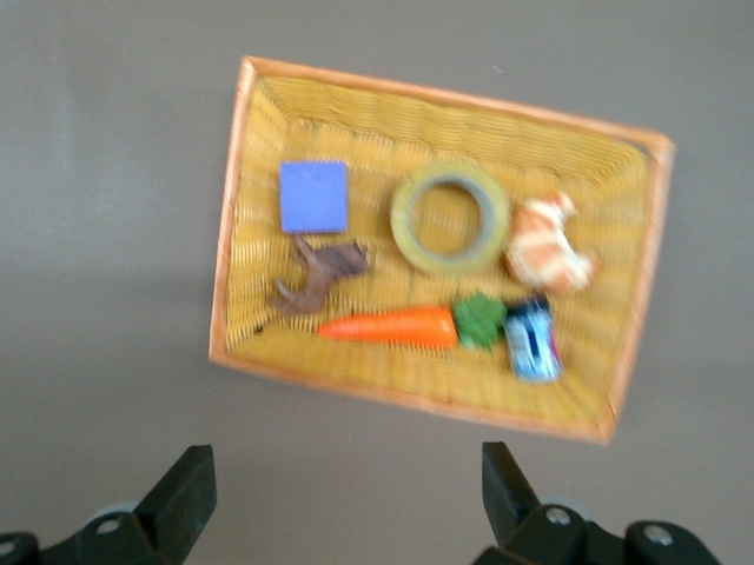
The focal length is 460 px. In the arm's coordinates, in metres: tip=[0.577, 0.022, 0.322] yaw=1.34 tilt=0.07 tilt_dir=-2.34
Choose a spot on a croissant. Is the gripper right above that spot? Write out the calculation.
Croissant: pixel (540, 258)
Spot straight below the gripper: (384, 319)
Error right in the picture ≈ 0.149 m
Error up in the picture ≈ 0.061 m
Picture right, in the arm's axes = (cos(yaw), sin(yaw)) = (cos(1.34), sin(1.34)) = (0.229, 0.973)
Picture up, in the arm's axes = (-sin(yaw), cos(yaw)) = (-0.973, 0.229)
Move = error right × picture right + error up × picture up = 0.149 × (0.229, 0.973) + 0.061 × (-0.973, 0.229) = (-0.025, 0.159) m
New position = tip + move = (0.577, 0.022) + (-0.025, 0.159) = (0.552, 0.181) m
Distance to move = √((-0.025)² + 0.159²) = 0.161 m
Lined up (within 0.02 m)? 0.161 ≥ 0.02, so no
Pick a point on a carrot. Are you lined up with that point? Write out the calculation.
Carrot: pixel (415, 326)
Spot straight below the gripper: (384, 319)
Error right in the picture ≈ 0.031 m
Error up in the picture ≈ -0.007 m
Picture right, in the arm's axes = (cos(yaw), sin(yaw)) = (cos(1.34), sin(1.34)) = (0.229, 0.973)
Picture up, in the arm's axes = (-sin(yaw), cos(yaw)) = (-0.973, 0.229)
Move = error right × picture right + error up × picture up = 0.031 × (0.229, 0.973) + (-0.007) × (-0.973, 0.229) = (0.014, 0.029) m
New position = tip + move = (0.577, 0.022) + (0.014, 0.029) = (0.591, 0.051) m
Distance to move = √(0.014² + 0.029²) = 0.032 m
Lined up (within 0.02 m)? 0.032 ≥ 0.02, so no
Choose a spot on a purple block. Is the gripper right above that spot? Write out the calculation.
Purple block: pixel (312, 185)
Spot straight below the gripper: (384, 319)
Error right in the picture ≈ -0.062 m
Error up in the picture ≈ 0.129 m
Picture right, in the arm's axes = (cos(yaw), sin(yaw)) = (cos(1.34), sin(1.34)) = (0.229, 0.973)
Picture up, in the arm's axes = (-sin(yaw), cos(yaw)) = (-0.973, 0.229)
Move = error right × picture right + error up × picture up = -0.062 × (0.229, 0.973) + 0.129 × (-0.973, 0.229) = (-0.140, -0.031) m
New position = tip + move = (0.577, 0.022) + (-0.140, -0.031) = (0.437, -0.009) m
Distance to move = √((-0.140)² + (-0.031)²) = 0.143 m
Lined up (within 0.02 m)? 0.143 ≥ 0.02, so no
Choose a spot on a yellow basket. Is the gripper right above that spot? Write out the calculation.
Yellow basket: pixel (297, 112)
Spot straight below the gripper: (384, 319)
Error right in the picture ≈ -0.083 m
Error up in the picture ≈ 0.206 m
Picture right, in the arm's axes = (cos(yaw), sin(yaw)) = (cos(1.34), sin(1.34)) = (0.229, 0.973)
Picture up, in the arm's axes = (-sin(yaw), cos(yaw)) = (-0.973, 0.229)
Move = error right × picture right + error up × picture up = -0.083 × (0.229, 0.973) + 0.206 × (-0.973, 0.229) = (-0.219, -0.034) m
New position = tip + move = (0.577, 0.022) + (-0.219, -0.034) = (0.358, -0.012) m
Distance to move = √((-0.219)² + (-0.034)²) = 0.222 m
Lined up (within 0.02 m)? 0.222 ≥ 0.02, so no
